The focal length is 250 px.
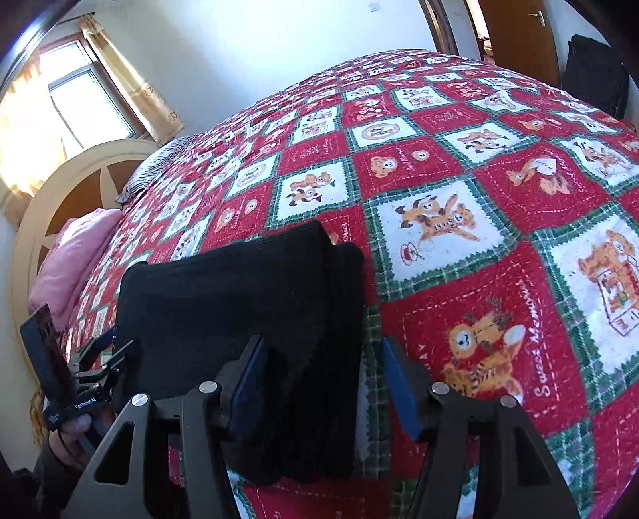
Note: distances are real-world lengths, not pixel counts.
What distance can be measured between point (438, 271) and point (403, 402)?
7.9cm

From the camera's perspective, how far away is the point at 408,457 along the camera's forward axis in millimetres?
80

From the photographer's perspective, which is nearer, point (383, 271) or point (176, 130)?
point (383, 271)

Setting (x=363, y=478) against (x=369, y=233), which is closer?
(x=363, y=478)

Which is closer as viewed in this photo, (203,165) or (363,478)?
(363,478)

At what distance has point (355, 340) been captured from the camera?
12.1 centimetres

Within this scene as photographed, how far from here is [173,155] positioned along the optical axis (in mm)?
1139

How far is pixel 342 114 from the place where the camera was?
1.200 feet

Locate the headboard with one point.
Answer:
(51, 191)

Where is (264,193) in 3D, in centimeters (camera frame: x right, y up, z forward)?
(-6.8, 9.7, 27.5)

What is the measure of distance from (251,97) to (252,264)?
241.6cm

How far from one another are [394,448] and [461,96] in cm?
46.0

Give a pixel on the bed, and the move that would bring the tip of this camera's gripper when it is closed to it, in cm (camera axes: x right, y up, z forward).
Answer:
(480, 167), offset (13.1, 12.6, 3.0)

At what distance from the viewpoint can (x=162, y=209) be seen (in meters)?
0.492

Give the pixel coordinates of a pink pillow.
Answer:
(76, 254)

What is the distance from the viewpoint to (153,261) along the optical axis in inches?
13.10

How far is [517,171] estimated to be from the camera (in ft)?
0.428

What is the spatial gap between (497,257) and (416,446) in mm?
103

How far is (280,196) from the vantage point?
0.255 metres

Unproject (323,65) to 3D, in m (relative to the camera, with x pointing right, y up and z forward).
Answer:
(0.012, 1.846, 1.583)
